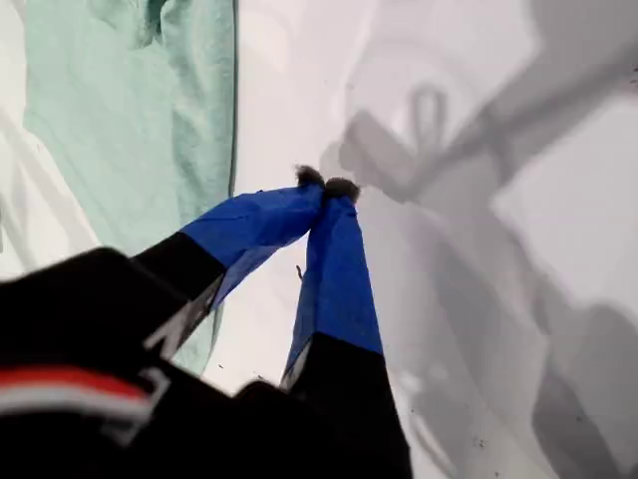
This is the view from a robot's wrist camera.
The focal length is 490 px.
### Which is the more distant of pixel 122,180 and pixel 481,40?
pixel 122,180

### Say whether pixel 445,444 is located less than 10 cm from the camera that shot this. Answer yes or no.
No.

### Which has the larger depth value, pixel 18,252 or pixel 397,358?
pixel 18,252

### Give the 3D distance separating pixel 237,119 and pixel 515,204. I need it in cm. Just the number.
13.9

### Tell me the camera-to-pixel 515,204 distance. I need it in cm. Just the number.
15.1

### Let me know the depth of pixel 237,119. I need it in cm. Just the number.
23.6

